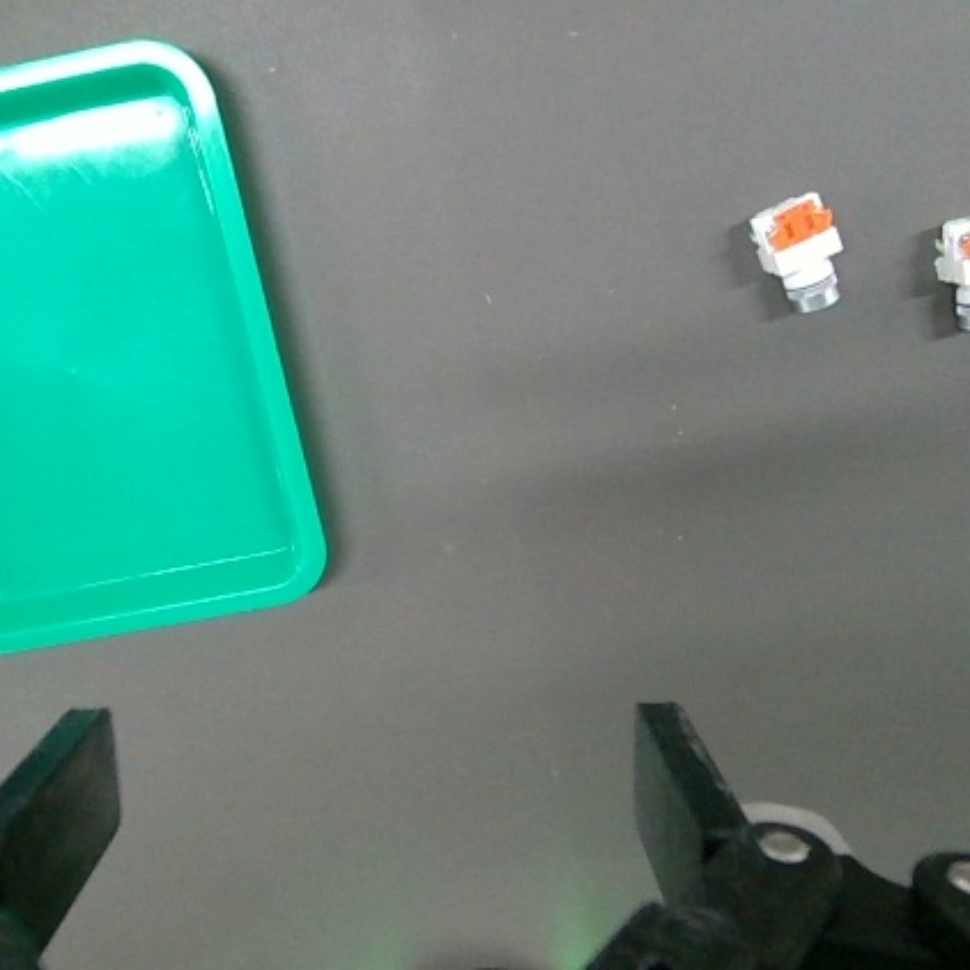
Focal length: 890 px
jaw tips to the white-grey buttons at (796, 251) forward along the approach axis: 33.9 cm.
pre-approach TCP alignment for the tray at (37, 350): Left by 23.0 cm, then up by 7.6 cm.
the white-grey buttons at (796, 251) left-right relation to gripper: Right.
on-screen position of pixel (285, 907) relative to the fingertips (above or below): Below.
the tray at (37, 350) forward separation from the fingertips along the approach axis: 37.9 cm.
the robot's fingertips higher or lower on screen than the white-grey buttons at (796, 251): Lower.
